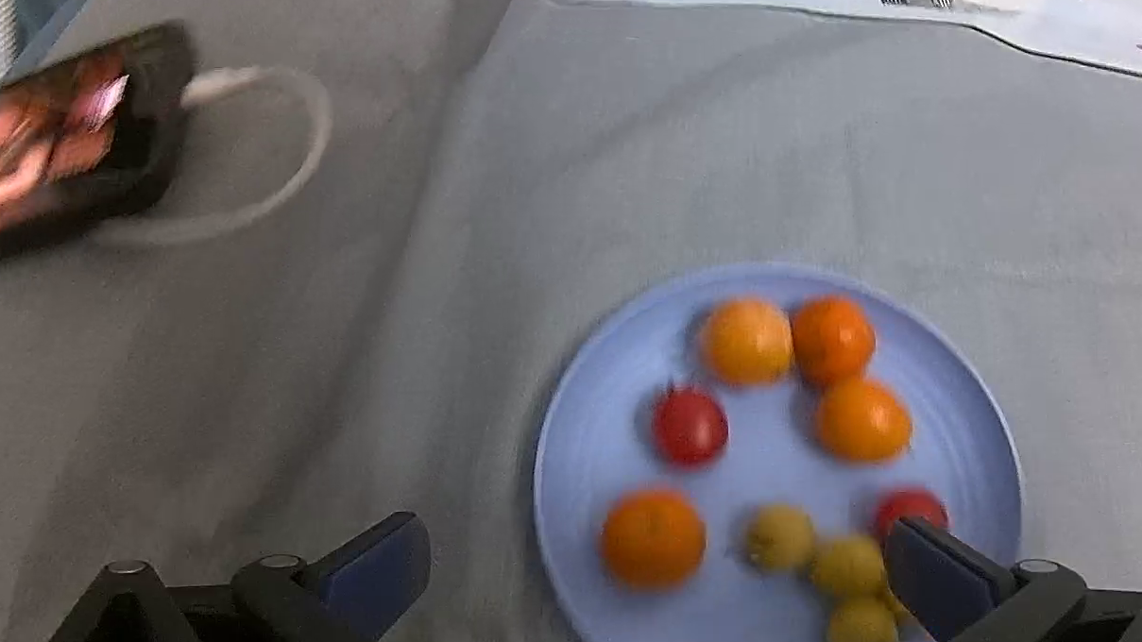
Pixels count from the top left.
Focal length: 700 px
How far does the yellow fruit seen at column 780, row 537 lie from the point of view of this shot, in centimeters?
25.5 centimeters.

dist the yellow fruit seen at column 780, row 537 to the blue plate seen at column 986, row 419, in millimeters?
105 millimeters.

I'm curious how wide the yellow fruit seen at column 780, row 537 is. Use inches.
1.1 inches.

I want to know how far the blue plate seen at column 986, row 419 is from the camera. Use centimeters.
27.8 centimeters.

